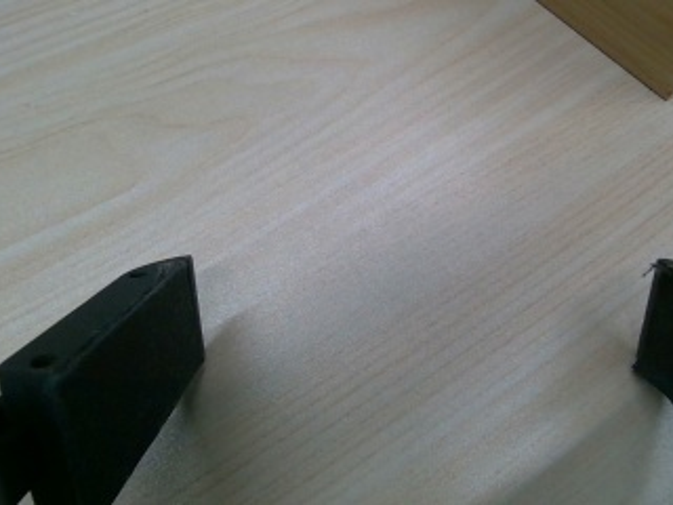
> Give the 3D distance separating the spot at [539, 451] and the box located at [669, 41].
Looks like 11.1 cm.
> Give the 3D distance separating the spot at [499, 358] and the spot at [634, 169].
Looks like 6.4 cm.
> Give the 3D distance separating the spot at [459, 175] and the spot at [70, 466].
Looks like 9.9 cm.
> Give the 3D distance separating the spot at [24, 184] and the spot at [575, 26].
Looks like 16.5 cm.
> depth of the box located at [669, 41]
Estimated at 11.3 cm.
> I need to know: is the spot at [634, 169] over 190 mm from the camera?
No
